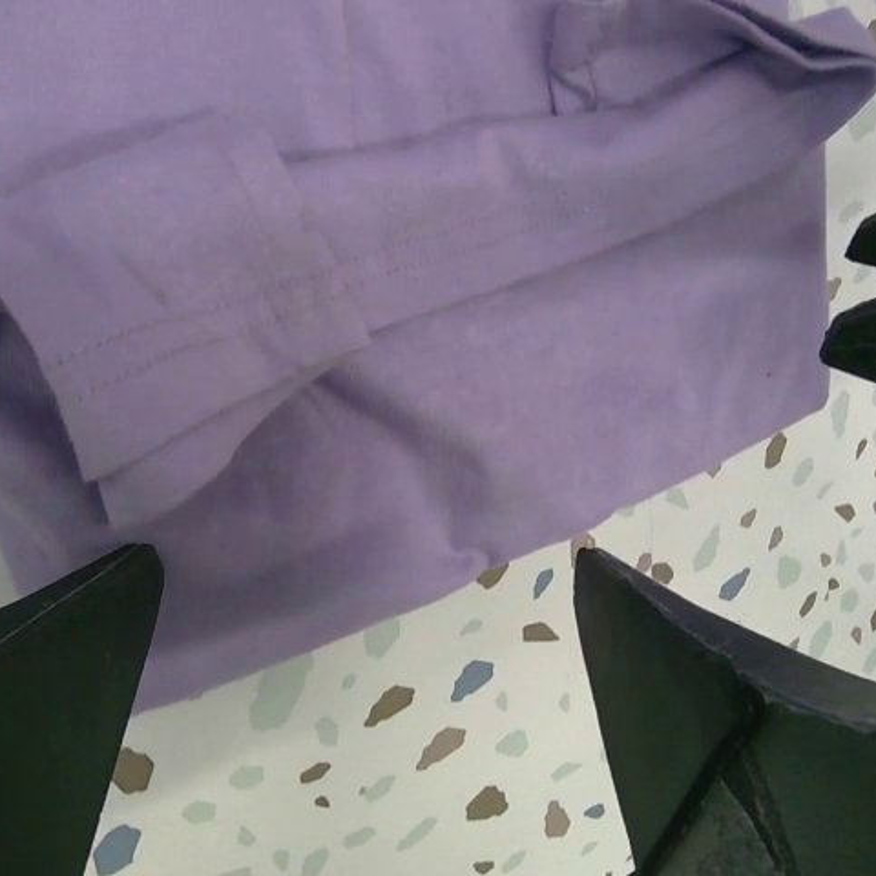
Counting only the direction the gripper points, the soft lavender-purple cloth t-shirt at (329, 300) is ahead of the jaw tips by 5.6 centimetres.
